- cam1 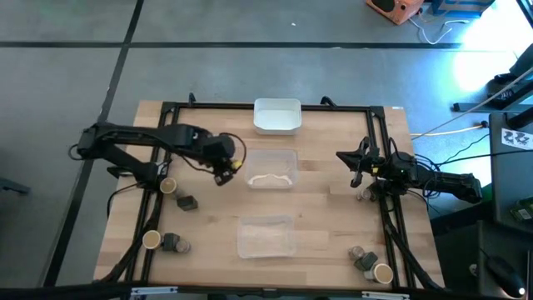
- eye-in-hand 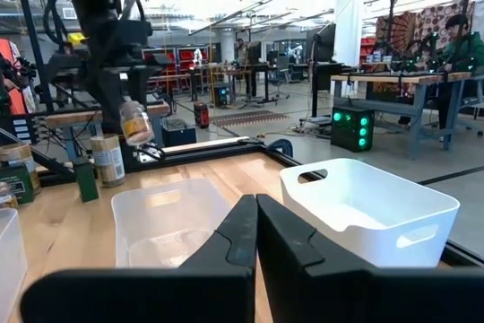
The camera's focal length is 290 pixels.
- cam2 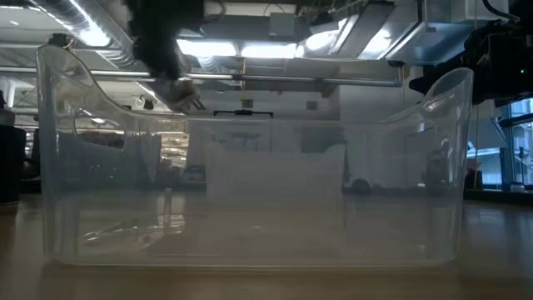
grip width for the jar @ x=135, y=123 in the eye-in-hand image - 39 mm
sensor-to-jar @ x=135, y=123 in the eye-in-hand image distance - 418 mm
